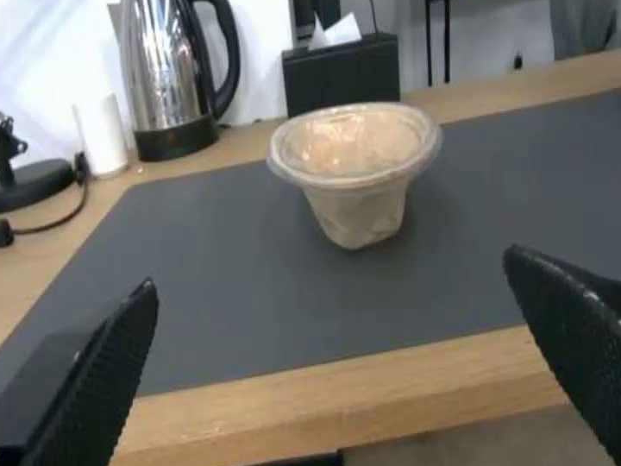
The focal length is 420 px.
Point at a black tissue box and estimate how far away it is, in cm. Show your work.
Position in the image: (354, 72)
Edge pixels: (284, 82), (398, 65)
Size in pixels = sqrt((398 - 284)**2 + (82 - 65)**2) = 115 px
Physical size ~ 19.7 cm
Distance from the camera = focal length * physical size / size in pixels = 420 * 19.7 / 115 = 71.9 cm
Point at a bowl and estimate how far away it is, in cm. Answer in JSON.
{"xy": [354, 156], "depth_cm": 44.4}
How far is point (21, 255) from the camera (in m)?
0.487
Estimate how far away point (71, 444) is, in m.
0.076
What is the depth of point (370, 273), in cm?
32.8
